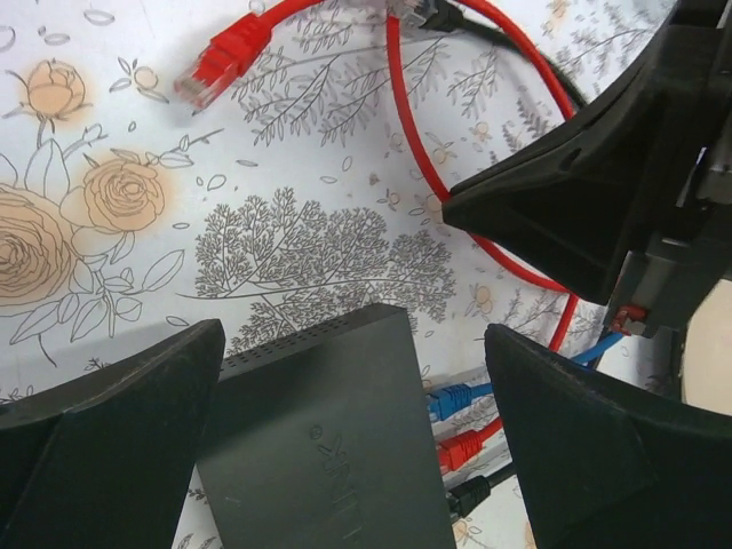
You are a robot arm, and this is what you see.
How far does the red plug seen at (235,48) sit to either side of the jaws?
The left-right offset of the red plug seen at (235,48) with respect to the end effector is 44 millimeters to the left.
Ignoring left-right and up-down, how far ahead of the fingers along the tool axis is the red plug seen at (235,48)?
In the pointing direction, the distance still to close between the jaws and the red plug seen at (235,48) is 88 millimeters.
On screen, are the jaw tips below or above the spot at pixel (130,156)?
In the shot, the jaw tips are below the spot at pixel (130,156).
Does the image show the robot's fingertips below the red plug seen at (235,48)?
Yes.
